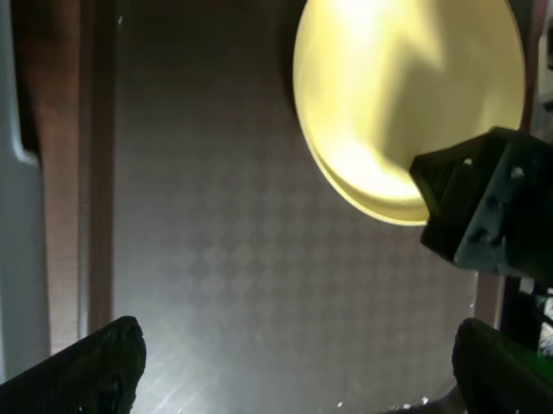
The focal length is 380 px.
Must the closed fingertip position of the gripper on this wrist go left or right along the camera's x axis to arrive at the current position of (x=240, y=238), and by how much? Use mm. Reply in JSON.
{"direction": "left", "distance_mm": 26}

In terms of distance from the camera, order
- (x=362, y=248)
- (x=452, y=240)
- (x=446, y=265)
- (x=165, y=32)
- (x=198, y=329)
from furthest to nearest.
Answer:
(x=446, y=265), (x=362, y=248), (x=198, y=329), (x=165, y=32), (x=452, y=240)

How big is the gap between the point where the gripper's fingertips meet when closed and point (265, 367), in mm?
169

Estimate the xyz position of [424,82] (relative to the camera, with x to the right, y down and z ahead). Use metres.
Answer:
(0.104, -0.088, 0.257)

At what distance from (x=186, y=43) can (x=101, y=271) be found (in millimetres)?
134

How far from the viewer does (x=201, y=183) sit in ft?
0.722

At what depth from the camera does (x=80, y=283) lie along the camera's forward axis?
0.672 ft

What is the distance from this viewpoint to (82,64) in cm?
19.2

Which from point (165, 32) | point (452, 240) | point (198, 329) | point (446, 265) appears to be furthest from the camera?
point (446, 265)

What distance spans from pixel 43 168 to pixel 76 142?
0.021 metres

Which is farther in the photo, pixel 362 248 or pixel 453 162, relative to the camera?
pixel 362 248

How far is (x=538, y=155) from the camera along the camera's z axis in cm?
15.2

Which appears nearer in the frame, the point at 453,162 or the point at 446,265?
the point at 453,162

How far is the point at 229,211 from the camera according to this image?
0.227 metres

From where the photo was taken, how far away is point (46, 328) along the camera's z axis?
0.197 m

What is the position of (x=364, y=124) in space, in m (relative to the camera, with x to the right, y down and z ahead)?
(0.059, -0.055, 0.247)

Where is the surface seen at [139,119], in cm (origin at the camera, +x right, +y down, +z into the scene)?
(-7.3, -4.8, 20.5)

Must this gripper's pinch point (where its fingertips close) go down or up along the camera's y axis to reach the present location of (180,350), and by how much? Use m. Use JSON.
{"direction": "down", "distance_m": 0.052}

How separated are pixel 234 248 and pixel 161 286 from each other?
4.7cm

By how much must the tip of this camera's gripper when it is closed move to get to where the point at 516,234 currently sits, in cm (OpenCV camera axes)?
(10.5, -2.2, 6.8)

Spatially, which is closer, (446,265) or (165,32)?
(165,32)

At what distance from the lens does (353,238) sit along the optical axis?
25.7 centimetres

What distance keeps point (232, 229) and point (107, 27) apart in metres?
0.127

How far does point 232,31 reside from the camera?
0.708 feet

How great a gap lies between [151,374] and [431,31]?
28.6 centimetres

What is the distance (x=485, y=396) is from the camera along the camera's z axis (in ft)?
0.259

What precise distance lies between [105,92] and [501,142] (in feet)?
0.633
